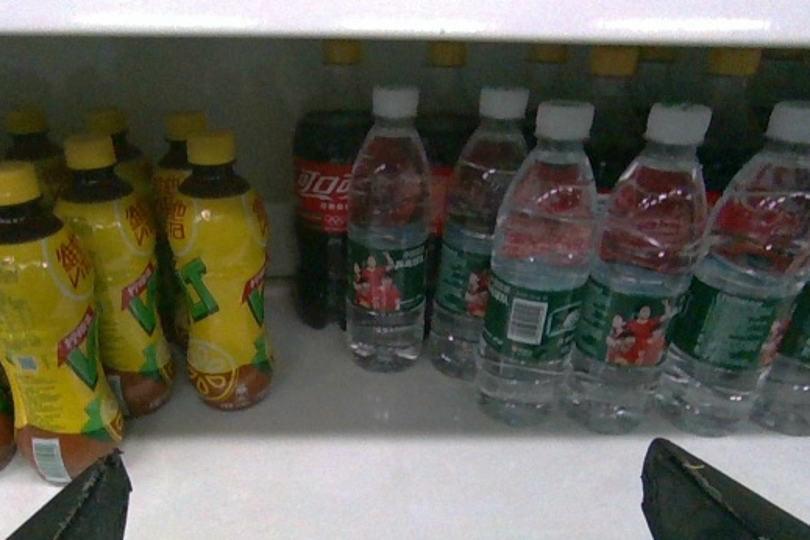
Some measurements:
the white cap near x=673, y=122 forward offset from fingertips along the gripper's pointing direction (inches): 11.5
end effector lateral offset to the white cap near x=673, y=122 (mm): right: 191
